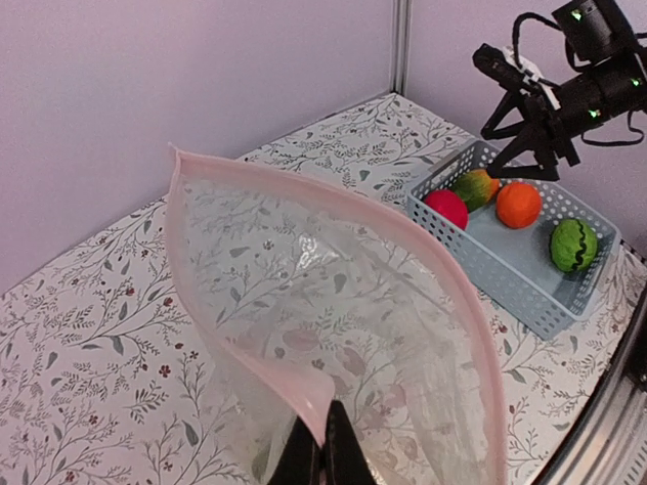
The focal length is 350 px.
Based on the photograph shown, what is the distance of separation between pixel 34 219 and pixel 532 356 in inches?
31.44

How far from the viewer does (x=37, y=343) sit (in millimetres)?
417

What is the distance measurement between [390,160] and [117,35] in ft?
1.690

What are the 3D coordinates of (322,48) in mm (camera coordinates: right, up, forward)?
(0, 394, 637)

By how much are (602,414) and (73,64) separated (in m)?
0.874

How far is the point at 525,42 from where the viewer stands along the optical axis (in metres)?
0.505

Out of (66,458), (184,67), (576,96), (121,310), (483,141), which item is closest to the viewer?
(576,96)

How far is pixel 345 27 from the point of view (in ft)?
2.072

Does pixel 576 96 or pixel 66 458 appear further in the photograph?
pixel 66 458

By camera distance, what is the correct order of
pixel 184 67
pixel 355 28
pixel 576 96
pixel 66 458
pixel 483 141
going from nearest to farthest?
pixel 576 96
pixel 66 458
pixel 184 67
pixel 483 141
pixel 355 28

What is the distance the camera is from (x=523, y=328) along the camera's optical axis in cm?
40.7

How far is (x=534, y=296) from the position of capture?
0.364m

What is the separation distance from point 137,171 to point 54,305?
27.9 cm

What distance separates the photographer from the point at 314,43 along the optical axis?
617mm

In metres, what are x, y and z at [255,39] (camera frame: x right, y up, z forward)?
(-0.120, 0.359, 0.539)

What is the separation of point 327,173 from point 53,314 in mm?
539

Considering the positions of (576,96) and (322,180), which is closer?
(576,96)

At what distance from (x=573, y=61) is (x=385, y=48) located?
21.55 inches

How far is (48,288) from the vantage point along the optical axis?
483 mm

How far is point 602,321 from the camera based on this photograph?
397 mm

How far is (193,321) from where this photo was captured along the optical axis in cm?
43.0

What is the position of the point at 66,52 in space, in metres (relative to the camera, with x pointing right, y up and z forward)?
(-0.368, 0.270, 0.354)

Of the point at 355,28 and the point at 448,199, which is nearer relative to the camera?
the point at 448,199
